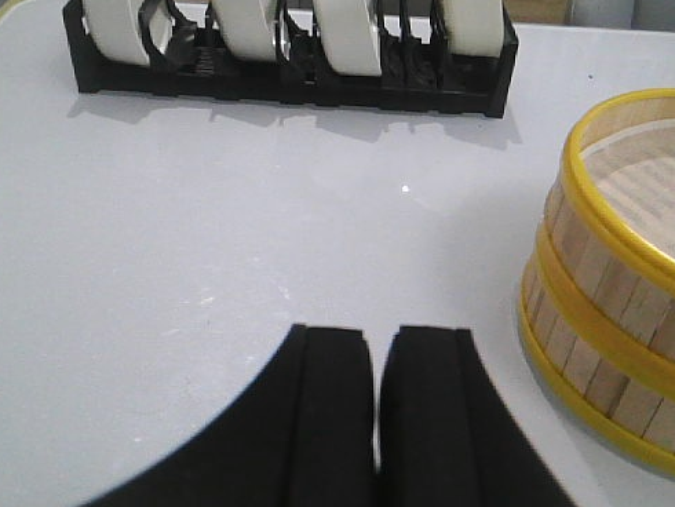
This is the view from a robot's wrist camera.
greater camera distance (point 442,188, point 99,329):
point 442,188
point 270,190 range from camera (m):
0.546
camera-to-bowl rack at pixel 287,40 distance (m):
0.671
